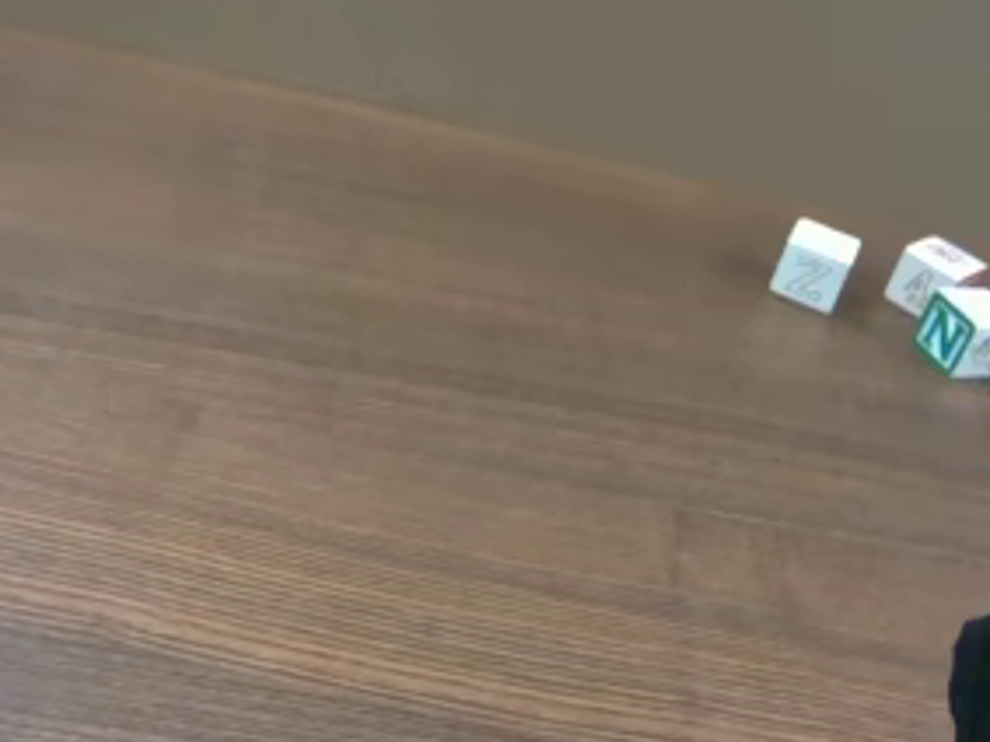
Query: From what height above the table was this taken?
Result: Approx. 249 mm
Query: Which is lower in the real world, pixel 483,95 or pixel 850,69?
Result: Pixel 483,95
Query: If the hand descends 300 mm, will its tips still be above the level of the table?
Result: Nope
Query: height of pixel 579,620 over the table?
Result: Approx. 0 mm
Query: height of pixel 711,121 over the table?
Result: Approx. 33 mm
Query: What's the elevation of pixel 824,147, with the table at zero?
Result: Approx. 33 mm
